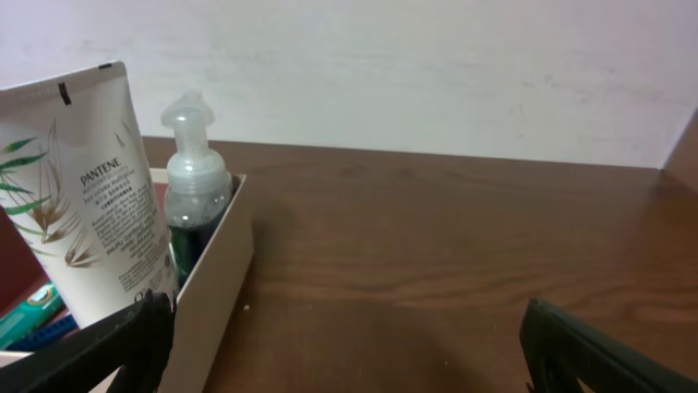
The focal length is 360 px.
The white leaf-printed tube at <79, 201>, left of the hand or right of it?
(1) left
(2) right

(1) left

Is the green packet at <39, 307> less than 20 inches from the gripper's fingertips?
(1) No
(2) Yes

(2) Yes

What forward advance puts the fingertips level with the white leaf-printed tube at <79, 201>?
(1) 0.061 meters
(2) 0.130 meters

(1) 0.061 meters

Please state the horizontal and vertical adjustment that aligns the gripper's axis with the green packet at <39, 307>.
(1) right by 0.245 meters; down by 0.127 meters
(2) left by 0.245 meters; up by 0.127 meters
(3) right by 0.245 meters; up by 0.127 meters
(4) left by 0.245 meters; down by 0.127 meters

(4) left by 0.245 meters; down by 0.127 meters

